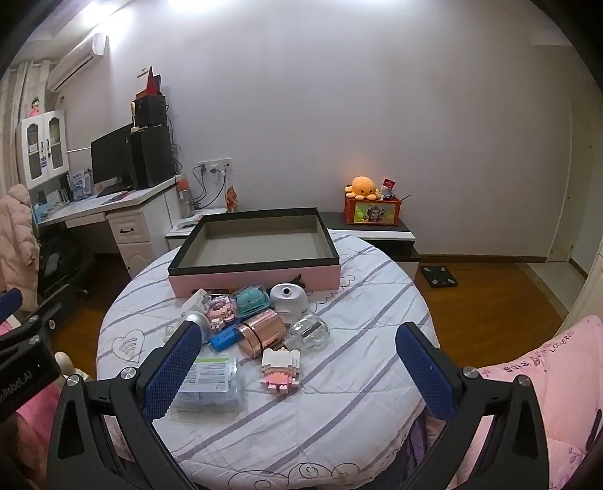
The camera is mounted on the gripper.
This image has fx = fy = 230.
Q1. Now find how far the point at [265, 187] is from the point at [209, 225]. Report lengths in inches. Leave out the unit.
A1. 39.8

Q2. Guess how far the point at [194, 99] is from the lens. Report lengths in inches. Leave out the unit.
A2. 45.4

Q3. What's the extra depth of the point at [223, 144] beyond the point at [242, 445] in inches? Leave out the unit.
A3. 45.7

Q4. camera to the point at [248, 183] distance pls
Report lengths in inches. Leave out the unit.
A4. 57.9

